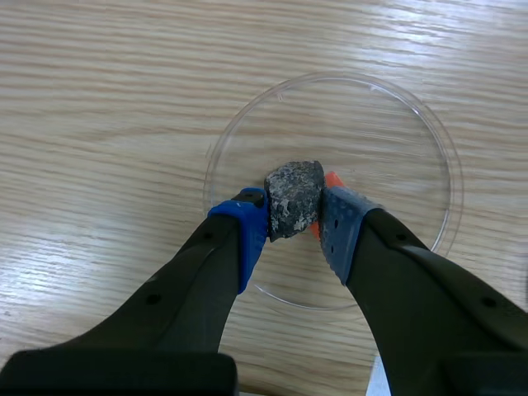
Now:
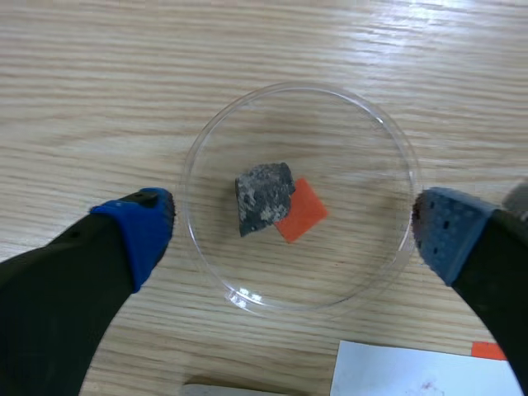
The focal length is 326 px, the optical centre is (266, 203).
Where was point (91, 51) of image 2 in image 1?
[136, 43]
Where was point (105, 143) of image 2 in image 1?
[145, 141]
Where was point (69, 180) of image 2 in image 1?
[106, 177]
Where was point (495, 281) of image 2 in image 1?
on the gripper
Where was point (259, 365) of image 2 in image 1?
[293, 374]
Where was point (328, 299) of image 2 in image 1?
hidden
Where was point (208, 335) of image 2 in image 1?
[242, 341]
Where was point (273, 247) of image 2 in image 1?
[316, 254]
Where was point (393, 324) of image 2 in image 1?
hidden
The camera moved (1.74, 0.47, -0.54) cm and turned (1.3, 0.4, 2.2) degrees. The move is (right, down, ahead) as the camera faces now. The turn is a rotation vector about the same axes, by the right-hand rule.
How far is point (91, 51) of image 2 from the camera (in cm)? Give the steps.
Match in image 1: (136, 43)
Lens distortion: small
Corrected for the turn = (136, 43) rotated by (-1.3, -0.4, -2.2) degrees = (129, 57)
Parallax in x = 129 - 91 = 38 px
Pixels from centre = 129 - 266 = -137 px
Depth = (focal length * move right - pixels from centre * move ahead) / parallax = (326 * 1.74 - (-137) * (-0.54)) / 38 = (567.24 - 73.98) / 38 = 493.26 / 38 = 13.0 cm
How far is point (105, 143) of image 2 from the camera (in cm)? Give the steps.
Match in image 1: (145, 141)
Lens distortion: small
Corrected for the turn = (145, 141) rotated by (-1.3, -0.4, -2.2) degrees = (141, 153)
Parallax in x = 141 - 105 = 36 px
Pixels from centre = 141 - 266 = -125 px
Depth = (focal length * move right - pixels from centre * move ahead) / parallax = (326 * 1.74 - (-125) * (-0.54)) / 36 = (567.24 - 67.5) / 36 = 499.74 / 36 = 13.9 cm
